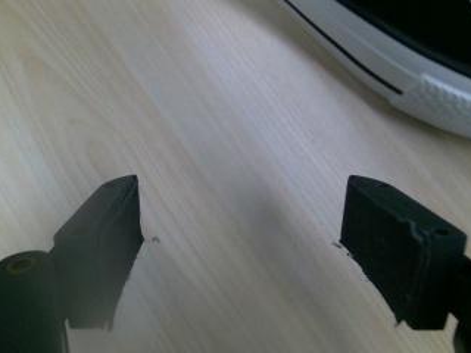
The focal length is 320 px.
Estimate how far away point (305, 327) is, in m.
0.143
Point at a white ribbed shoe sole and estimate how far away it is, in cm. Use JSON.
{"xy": [429, 91], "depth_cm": 12.5}
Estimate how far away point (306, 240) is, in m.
0.145
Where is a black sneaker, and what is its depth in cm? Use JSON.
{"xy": [433, 50], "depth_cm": 11.8}
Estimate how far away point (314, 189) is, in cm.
14.6
